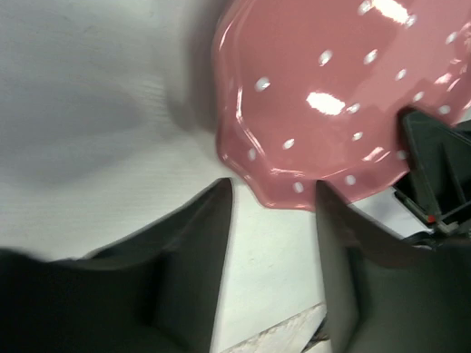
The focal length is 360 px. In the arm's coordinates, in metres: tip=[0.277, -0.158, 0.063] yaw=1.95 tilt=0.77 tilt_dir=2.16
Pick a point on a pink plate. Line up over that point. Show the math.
Pink plate: pixel (356, 21)
Spot straight below the gripper: (229, 148)
Error right in the picture ≈ 0.071 m
Error up in the picture ≈ 0.045 m
Picture right, in the arm's axes = (cos(yaw), sin(yaw)) = (cos(1.95), sin(1.95)) = (-0.370, 0.929)
Picture up, in the arm's axes = (-sin(yaw), cos(yaw)) = (-0.929, -0.370)
Move = error right × picture right + error up × picture up = 0.071 × (-0.370, 0.929) + 0.045 × (-0.929, -0.370) = (-0.068, 0.049) m
Goal = tip + move = (0.277, -0.158) + (-0.068, 0.049) = (0.209, -0.109) m
Length of the move = √((-0.068)² + 0.049²) = 0.084 m
Already lined up (within 0.02 m)? 0.084 ≥ 0.02, so no
